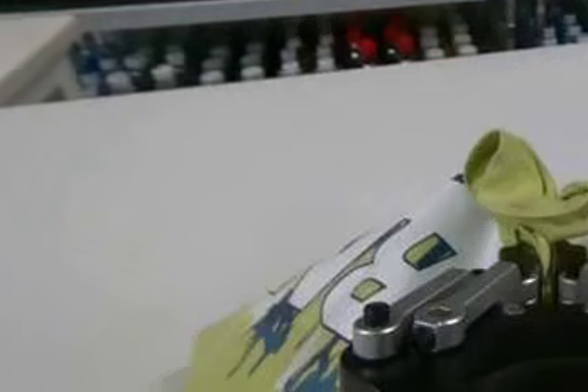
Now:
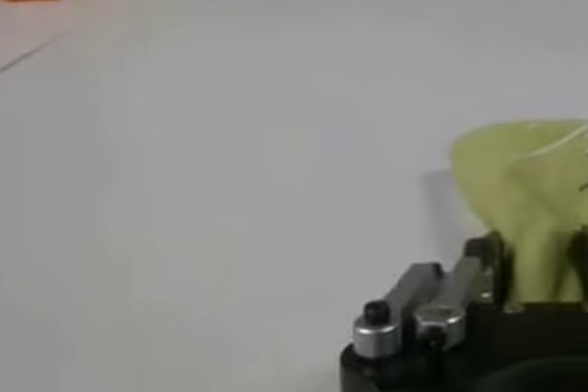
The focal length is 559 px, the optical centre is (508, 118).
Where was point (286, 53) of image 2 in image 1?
[98, 202]
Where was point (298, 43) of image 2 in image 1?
[112, 188]
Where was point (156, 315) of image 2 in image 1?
out of view
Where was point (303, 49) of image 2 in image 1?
[117, 196]
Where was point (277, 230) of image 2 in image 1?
out of view
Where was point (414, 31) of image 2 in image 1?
[236, 160]
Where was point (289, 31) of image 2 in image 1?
[104, 173]
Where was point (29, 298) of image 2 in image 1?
out of view
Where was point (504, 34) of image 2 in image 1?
[325, 156]
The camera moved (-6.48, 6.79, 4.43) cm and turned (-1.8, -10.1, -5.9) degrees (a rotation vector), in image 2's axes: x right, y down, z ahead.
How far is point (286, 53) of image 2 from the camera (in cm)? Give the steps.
In image 1: (98, 202)
Lens distortion: small
Corrected for the turn = (98, 202) rotated by (1.8, 10.1, 5.9) degrees = (230, 143)
Shift in y = 143 - 53 = 90 px
Pixels from centre = 143 - 118 = 25 px
Depth = (focal length * move down - pixels from centre * move ahead) / shift = (559 * 6.79 - 25 * 4.43) / 90 = (3795.61 - 110.75) / 90 = 3684.86 / 90 = 40.9 cm
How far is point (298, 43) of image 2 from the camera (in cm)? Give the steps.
In image 1: (112, 188)
Lens distortion: small
Corrected for the turn = (112, 188) rotated by (1.8, 10.1, 5.9) degrees = (242, 132)
Shift in y = 132 - 43 = 89 px
Pixels from centre = 132 - 118 = 14 px
Depth = (focal length * move down - pixels from centre * move ahead) / shift = (559 * 6.79 - 14 * 4.43) / 89 = (3795.61 - 62.02) / 89 = 3733.59 / 89 = 42.0 cm
